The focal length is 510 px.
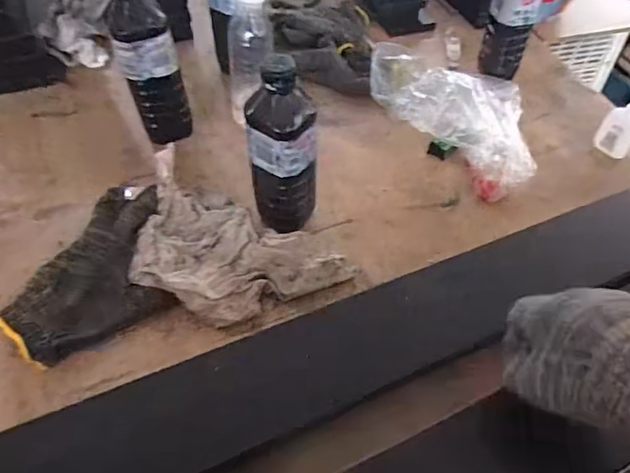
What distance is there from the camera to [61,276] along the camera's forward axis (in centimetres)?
53.4

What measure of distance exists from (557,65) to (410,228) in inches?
17.05

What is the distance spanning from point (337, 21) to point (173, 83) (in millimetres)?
316

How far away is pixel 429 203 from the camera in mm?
618

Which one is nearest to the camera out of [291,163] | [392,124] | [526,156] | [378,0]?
[291,163]

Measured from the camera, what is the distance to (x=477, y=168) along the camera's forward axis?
602 millimetres

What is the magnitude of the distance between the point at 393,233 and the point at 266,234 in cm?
15.0

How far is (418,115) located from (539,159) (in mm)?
175

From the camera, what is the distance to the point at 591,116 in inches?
27.92

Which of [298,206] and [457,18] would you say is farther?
[457,18]

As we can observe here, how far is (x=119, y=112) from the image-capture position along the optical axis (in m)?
0.707

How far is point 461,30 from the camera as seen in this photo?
824 millimetres

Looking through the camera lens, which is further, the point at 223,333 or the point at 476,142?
the point at 476,142

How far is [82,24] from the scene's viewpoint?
76.0 centimetres

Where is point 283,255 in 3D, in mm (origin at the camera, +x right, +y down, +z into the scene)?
(-32, 20, 561)

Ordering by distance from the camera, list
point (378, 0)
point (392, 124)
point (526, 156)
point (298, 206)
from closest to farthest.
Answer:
1. point (298, 206)
2. point (526, 156)
3. point (392, 124)
4. point (378, 0)

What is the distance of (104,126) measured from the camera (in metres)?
0.693

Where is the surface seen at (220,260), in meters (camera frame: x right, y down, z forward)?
(-0.095, 0.025, 0.543)

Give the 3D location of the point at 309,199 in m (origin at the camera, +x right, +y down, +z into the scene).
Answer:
(-0.005, -0.042, 0.573)

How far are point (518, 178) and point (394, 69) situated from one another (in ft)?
0.752

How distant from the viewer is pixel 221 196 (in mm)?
631

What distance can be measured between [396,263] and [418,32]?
1.604 ft

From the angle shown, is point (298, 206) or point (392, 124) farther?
point (392, 124)
